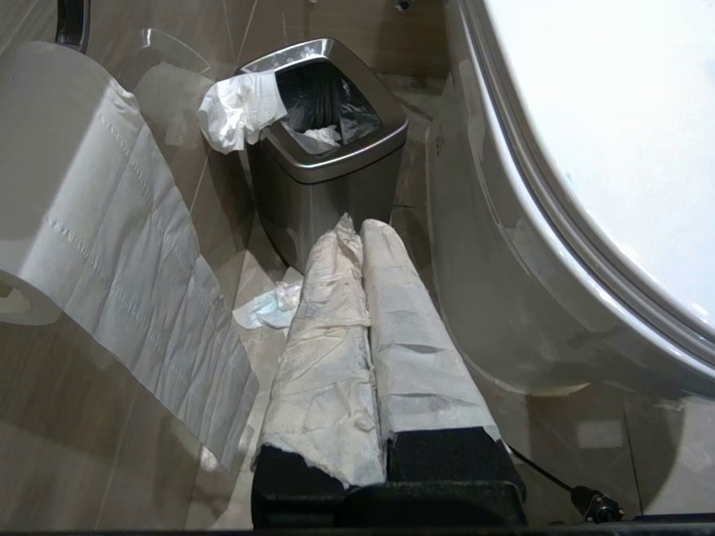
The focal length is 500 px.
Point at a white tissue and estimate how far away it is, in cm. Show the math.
Location: (242, 106)
Edge pixels: (200, 125), (281, 98)
Size in the image = √((281 − 200)² + (125 − 98)²) = 85 px
Physical size ≈ 10.5 cm
Distance from the camera = focal length × physical size / size in the image = 500 × 10.5 / 85 = 61.8 cm
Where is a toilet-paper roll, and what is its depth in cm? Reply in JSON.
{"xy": [41, 201], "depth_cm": 18.0}
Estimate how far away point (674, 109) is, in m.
0.40
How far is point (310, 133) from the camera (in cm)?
79.8
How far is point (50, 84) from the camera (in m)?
0.20
